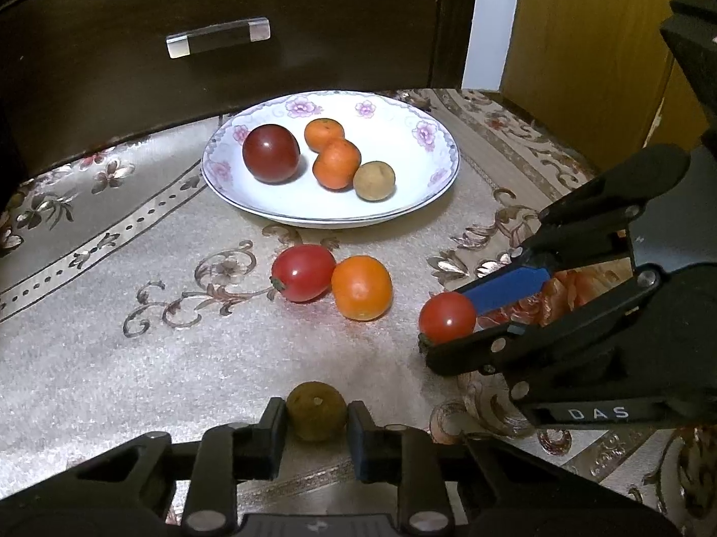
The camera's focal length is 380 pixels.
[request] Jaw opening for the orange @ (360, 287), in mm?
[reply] Looks like 30 millimeters.
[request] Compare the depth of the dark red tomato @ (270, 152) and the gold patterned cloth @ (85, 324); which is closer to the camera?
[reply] The gold patterned cloth is closer.
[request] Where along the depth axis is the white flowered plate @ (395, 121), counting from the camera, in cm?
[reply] It's 28.2 centimeters away.
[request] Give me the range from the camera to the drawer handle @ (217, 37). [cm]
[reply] 24.9 centimeters, roughly.
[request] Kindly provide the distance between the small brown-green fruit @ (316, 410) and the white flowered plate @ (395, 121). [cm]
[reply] Roughly 25.3 centimeters.
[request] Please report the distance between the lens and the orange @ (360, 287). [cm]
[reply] Estimated at 18.1 centimeters.
